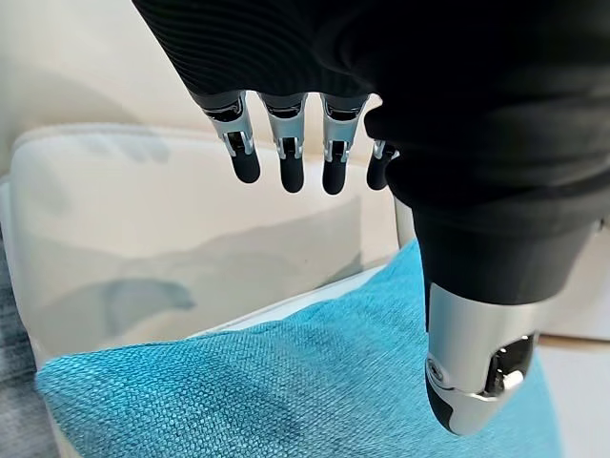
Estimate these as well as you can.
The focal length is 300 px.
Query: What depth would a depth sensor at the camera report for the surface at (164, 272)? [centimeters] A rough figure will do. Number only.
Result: 23
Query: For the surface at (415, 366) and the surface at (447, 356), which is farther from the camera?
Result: surface at (415, 366)
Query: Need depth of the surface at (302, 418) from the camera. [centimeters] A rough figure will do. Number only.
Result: 13
